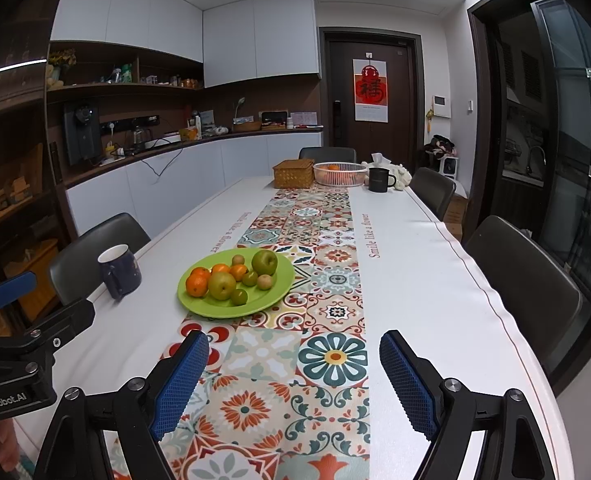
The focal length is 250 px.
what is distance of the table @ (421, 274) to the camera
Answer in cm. The camera is 47.3 cm from the table @ (421, 274).
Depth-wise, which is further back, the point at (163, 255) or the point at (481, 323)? I think the point at (163, 255).
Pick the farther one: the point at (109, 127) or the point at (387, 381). The point at (109, 127) is the farther one.
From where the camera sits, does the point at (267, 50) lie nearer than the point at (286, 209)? no
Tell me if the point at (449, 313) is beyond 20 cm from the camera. yes
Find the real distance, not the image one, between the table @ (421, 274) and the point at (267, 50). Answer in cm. ~216.2 cm
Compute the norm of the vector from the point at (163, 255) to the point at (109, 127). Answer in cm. Close to 140.0 cm.
